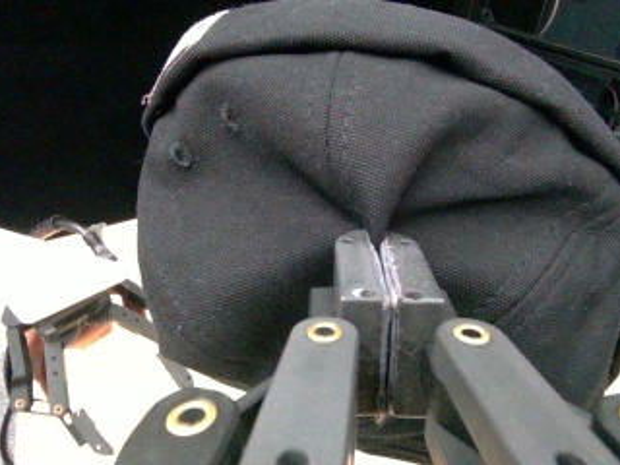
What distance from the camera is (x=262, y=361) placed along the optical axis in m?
0.131

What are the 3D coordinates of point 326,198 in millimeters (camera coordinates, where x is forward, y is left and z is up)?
(113, -5, 9)

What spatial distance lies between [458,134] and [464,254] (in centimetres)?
3.1

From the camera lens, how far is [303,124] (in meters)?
0.105

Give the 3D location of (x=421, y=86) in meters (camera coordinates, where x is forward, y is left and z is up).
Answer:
(0.105, -0.028, 0.037)

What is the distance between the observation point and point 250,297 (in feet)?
0.378

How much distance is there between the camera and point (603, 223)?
0.115 metres

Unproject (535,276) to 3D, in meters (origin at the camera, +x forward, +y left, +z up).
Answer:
(0.107, -0.059, -0.011)

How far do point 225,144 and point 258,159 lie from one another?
12 millimetres

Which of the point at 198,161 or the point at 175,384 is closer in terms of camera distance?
the point at 198,161

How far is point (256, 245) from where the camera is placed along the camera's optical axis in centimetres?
11.6

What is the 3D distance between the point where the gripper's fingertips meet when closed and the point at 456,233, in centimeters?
2.6

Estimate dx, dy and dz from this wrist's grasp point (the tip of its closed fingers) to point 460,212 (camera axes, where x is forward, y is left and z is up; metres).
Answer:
(0.001, -0.026, 0.012)

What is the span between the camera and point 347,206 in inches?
4.28

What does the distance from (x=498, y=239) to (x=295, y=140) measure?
0.197 ft

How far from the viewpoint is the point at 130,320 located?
32.5 centimetres

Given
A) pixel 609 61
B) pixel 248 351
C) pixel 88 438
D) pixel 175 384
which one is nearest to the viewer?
pixel 248 351

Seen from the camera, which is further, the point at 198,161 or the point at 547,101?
the point at 198,161

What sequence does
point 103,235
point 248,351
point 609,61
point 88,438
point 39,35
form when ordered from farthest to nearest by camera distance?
point 609,61, point 39,35, point 103,235, point 88,438, point 248,351

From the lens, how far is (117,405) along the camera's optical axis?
15.86 inches

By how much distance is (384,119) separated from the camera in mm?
100

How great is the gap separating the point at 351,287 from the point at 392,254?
17mm

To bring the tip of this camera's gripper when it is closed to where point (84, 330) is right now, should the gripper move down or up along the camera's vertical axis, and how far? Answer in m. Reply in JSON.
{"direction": "down", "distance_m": 0.066}

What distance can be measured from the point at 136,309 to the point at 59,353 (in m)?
0.058

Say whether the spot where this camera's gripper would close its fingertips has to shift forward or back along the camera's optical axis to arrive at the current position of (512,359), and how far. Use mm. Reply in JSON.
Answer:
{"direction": "back", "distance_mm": 51}

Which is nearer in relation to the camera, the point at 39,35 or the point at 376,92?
the point at 376,92

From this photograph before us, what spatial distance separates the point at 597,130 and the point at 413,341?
8.4 cm
